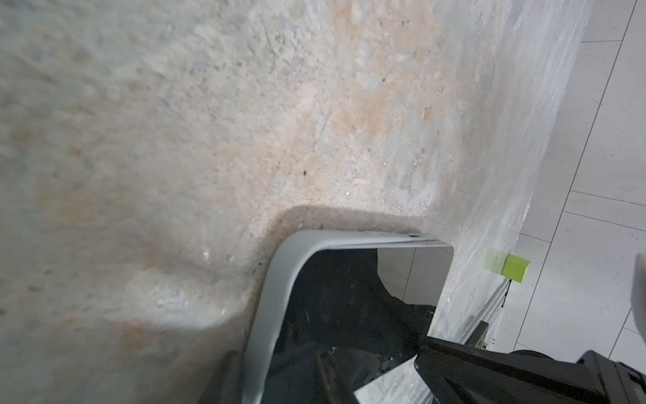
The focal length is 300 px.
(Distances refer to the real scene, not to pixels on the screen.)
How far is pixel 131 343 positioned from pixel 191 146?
0.150 ft

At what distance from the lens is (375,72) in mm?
115

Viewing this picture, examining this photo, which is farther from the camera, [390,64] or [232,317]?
[390,64]

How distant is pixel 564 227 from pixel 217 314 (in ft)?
2.402

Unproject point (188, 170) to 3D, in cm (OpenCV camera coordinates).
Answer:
(-3.2, -0.7, 6.7)

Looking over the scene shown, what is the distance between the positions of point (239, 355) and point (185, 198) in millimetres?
48

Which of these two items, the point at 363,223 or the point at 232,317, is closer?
the point at 232,317

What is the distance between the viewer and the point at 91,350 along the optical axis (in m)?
0.060

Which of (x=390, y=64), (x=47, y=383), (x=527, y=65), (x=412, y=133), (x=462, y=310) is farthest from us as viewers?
(x=462, y=310)

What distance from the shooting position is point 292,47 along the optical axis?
0.081m

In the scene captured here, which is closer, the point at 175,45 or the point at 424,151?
the point at 175,45

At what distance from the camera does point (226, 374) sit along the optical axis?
7.8 centimetres

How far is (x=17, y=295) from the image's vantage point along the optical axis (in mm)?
47

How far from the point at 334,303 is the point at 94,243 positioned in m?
0.079

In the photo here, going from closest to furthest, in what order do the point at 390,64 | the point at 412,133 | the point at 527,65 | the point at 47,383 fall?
the point at 47,383 < the point at 390,64 < the point at 412,133 < the point at 527,65

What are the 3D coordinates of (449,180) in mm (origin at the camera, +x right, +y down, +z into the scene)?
(84, -14, 220)

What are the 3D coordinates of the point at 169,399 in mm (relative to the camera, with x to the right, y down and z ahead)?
(-43, 51, 80)

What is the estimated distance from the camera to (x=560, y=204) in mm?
639

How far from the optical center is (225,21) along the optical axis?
64 millimetres

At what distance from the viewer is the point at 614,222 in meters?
0.602

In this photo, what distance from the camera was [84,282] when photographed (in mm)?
55

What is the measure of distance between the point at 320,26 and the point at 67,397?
106 mm
